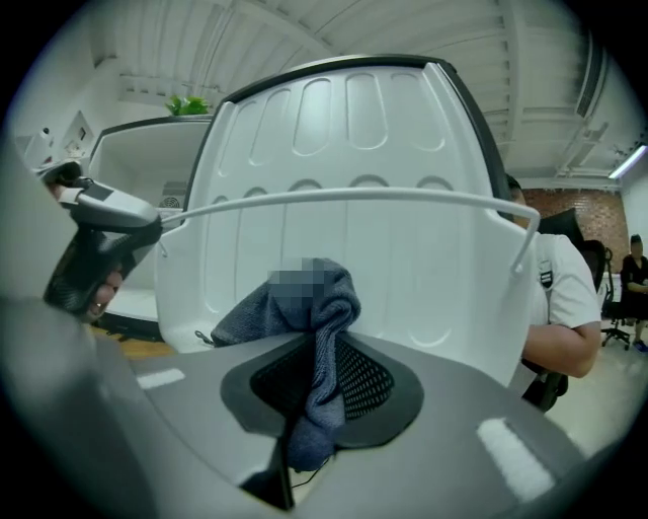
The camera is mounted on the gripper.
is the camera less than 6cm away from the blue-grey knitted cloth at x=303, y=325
no
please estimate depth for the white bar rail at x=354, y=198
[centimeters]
13.0cm
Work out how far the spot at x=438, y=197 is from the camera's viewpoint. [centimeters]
11.1cm
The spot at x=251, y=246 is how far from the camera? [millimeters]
155mm
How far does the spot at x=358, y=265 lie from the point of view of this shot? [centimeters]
12.8cm
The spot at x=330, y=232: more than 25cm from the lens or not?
no
